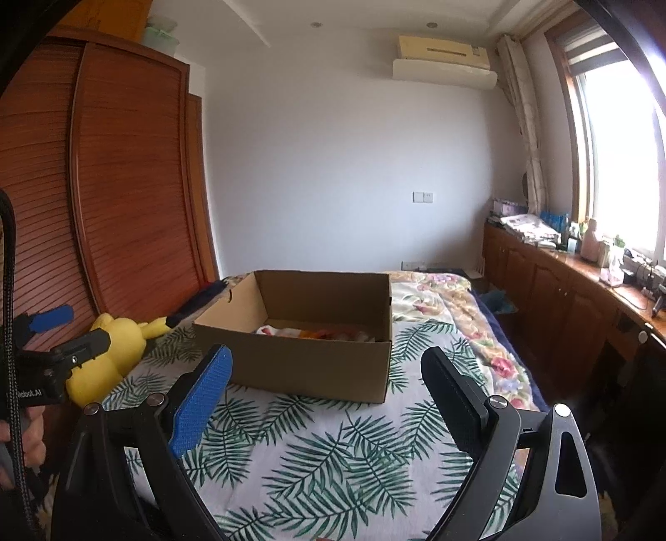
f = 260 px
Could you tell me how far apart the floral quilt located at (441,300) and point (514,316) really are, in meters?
0.76 metres
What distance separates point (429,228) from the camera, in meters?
2.06 metres
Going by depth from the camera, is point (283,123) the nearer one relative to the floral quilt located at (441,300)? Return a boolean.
false
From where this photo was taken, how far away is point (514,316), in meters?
1.40 metres
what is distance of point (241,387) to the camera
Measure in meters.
0.40 metres
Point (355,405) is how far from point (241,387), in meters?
0.20 metres
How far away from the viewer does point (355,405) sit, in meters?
0.35 metres
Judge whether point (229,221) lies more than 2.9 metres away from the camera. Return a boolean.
false
